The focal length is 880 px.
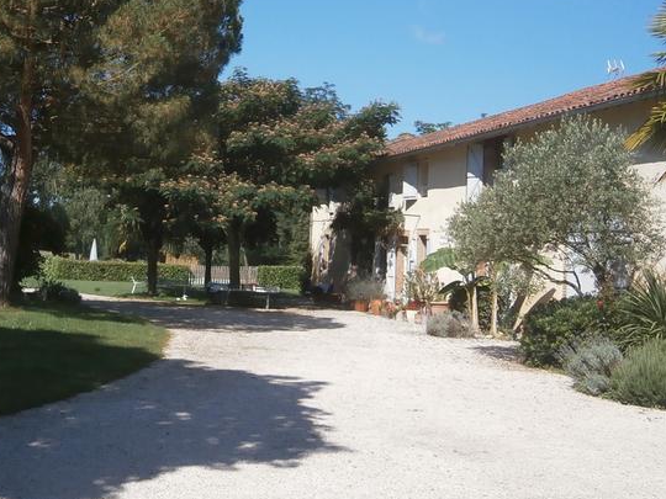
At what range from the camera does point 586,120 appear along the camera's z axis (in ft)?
51.8

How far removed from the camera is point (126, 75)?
1636cm

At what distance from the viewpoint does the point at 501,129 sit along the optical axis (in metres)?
21.0

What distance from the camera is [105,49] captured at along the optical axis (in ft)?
54.0

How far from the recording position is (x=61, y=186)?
41.6 metres

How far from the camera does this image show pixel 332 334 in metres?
19.7

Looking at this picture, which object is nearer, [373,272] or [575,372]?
[575,372]

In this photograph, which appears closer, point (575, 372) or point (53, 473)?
point (53, 473)

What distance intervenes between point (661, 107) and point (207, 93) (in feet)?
33.3

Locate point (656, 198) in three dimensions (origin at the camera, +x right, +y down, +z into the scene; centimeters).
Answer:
(516, -84, 1479)

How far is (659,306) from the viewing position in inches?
536

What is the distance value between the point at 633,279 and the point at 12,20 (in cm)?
1186

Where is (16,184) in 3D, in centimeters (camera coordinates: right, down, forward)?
(-707, -145, 1903)

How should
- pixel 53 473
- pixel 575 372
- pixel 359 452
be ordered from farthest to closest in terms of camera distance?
pixel 575 372
pixel 359 452
pixel 53 473

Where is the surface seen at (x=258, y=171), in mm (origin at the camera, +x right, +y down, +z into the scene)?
(-2386, -2478, 27828)

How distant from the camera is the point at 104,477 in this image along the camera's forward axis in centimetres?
680

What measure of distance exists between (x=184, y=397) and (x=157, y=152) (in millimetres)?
8346

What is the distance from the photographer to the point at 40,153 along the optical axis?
67.5 ft

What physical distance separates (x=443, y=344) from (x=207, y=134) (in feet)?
22.2

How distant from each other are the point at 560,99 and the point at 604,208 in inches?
315

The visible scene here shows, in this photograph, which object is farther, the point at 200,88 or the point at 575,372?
the point at 200,88

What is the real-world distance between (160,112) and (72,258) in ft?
120

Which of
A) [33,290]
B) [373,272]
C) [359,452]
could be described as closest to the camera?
[359,452]
